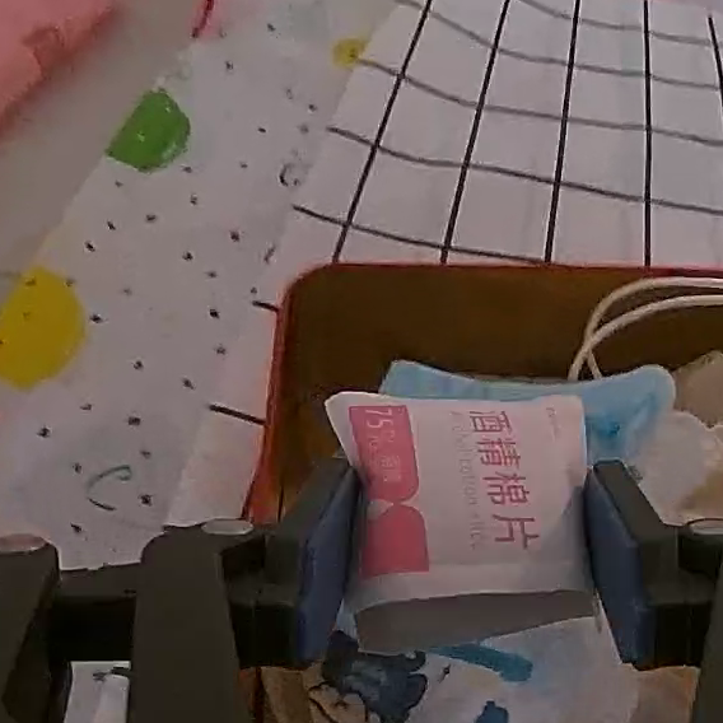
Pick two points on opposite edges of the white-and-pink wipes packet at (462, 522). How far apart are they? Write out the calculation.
Actual size ≈ 3.6 cm
Edge pixels: (453, 400), (472, 640)
Apparent size = √((472 − 453)² + (640 − 400)²) = 241 px
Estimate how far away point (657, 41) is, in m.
0.484
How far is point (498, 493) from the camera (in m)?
0.134
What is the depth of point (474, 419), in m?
0.142
